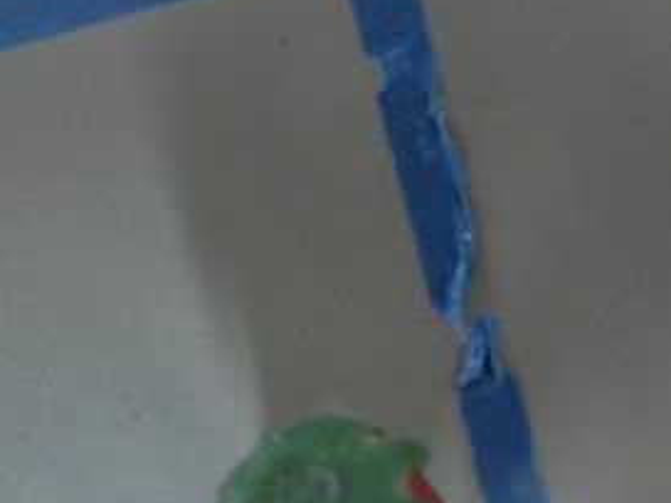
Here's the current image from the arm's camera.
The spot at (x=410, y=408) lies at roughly 17.8 cm from the camera.
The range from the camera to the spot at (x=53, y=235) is 17.5 cm.
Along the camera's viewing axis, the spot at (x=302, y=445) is 14.8 cm out.
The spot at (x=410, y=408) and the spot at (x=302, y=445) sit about 3.4 cm from each other.
